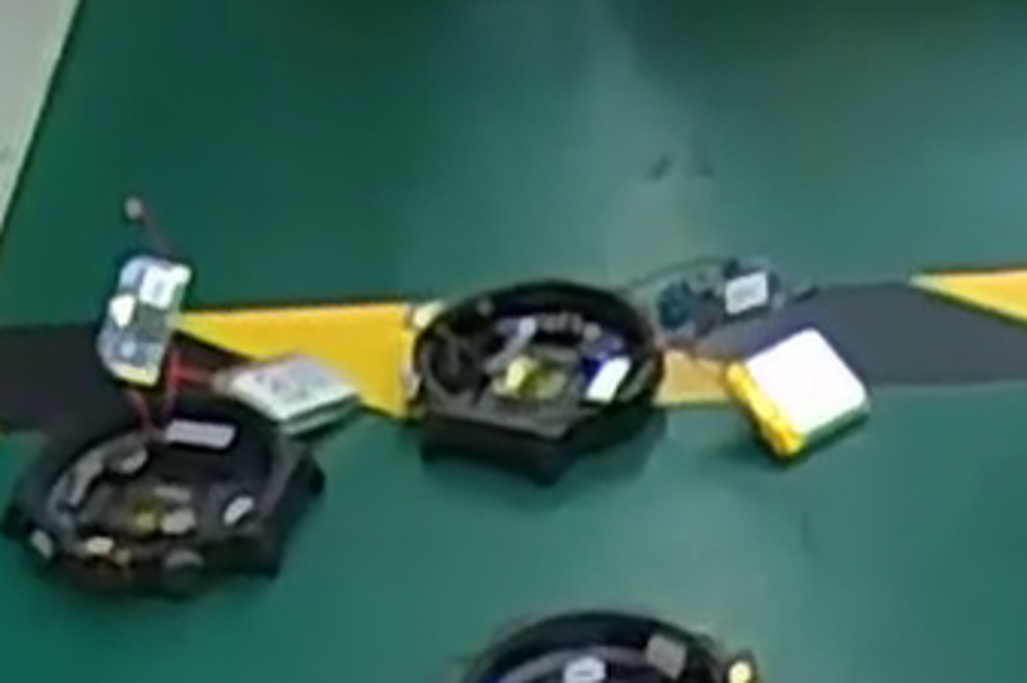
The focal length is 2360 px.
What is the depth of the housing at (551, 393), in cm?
46.4
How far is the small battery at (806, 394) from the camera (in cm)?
45.6
